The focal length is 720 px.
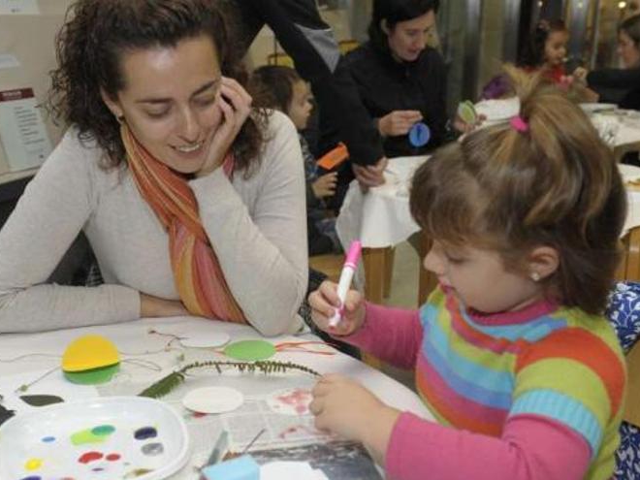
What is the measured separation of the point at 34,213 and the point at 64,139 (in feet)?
0.52

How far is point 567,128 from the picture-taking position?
33.1 inches

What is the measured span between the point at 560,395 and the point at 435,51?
2.57 metres

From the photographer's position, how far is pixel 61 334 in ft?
3.91

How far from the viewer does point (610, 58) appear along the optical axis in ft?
19.8

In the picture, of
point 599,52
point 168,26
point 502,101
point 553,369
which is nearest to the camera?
point 553,369

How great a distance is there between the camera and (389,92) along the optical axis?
2994mm

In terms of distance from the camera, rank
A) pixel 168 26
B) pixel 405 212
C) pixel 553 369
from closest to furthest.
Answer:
pixel 553 369, pixel 168 26, pixel 405 212

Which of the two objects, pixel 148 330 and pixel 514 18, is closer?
pixel 148 330

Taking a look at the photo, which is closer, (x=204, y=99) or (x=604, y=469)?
(x=604, y=469)

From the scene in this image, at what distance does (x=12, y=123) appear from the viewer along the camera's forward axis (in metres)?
2.21

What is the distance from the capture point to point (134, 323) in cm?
124

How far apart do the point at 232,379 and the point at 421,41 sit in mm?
2194

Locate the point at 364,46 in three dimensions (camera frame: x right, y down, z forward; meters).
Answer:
(0.19, -0.82, 3.04)

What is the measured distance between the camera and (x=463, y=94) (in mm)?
6544

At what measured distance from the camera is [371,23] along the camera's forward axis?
298cm

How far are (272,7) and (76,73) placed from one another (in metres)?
0.94

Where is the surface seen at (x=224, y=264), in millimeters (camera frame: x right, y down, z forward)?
(-161, 41, 1212)

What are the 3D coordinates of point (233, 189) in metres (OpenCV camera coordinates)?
(-0.15, -0.09, 1.24)

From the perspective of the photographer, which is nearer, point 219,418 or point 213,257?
point 219,418

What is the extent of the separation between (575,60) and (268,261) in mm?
5519

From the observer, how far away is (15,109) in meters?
2.21

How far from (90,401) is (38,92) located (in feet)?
5.48
